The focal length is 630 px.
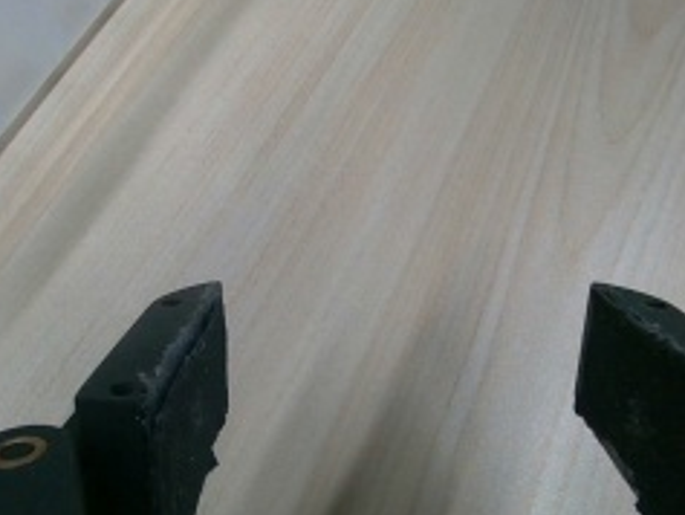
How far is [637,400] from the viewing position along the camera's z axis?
83 mm

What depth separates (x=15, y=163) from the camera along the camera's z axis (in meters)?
0.15

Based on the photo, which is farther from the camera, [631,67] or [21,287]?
[631,67]

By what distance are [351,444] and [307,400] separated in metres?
0.01

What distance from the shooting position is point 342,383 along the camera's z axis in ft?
0.46

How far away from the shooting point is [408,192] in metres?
0.16

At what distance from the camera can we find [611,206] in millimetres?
165

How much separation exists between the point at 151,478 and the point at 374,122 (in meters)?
0.12

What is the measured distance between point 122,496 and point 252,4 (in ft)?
0.50

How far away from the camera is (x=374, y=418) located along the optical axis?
13.6 cm

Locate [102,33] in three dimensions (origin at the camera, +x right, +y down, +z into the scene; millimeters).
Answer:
(-65, -60, 173)

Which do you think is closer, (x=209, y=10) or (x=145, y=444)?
(x=145, y=444)

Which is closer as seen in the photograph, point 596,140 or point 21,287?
point 21,287

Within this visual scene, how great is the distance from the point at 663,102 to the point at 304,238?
0.371 feet

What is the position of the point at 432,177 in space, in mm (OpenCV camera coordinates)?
(23, -20, 163)

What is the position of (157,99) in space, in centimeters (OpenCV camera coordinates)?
(-4.8, -4.1, 16.5)

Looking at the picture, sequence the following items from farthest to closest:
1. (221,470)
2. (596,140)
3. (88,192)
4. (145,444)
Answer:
(596,140), (88,192), (221,470), (145,444)

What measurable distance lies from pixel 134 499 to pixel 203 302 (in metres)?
0.03

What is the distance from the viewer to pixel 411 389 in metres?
0.14

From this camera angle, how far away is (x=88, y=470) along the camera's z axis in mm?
65

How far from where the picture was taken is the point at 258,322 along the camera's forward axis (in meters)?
0.14

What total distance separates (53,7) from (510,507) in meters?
0.15

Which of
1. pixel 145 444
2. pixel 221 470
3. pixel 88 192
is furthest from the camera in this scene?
pixel 88 192
